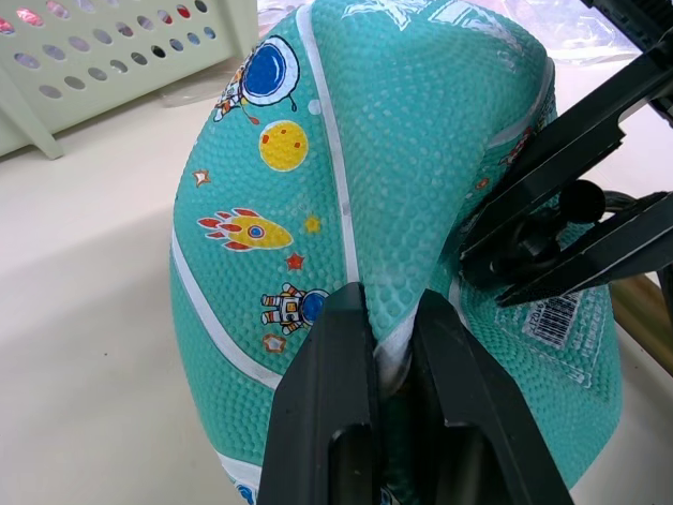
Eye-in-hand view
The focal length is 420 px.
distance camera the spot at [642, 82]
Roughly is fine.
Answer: 5 inches.
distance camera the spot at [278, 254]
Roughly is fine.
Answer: 4 inches.
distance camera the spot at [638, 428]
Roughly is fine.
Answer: 7 inches.
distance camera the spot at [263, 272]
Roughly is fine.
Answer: 4 inches.
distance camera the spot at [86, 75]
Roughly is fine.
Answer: 12 inches.
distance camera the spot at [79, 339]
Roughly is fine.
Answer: 8 inches.
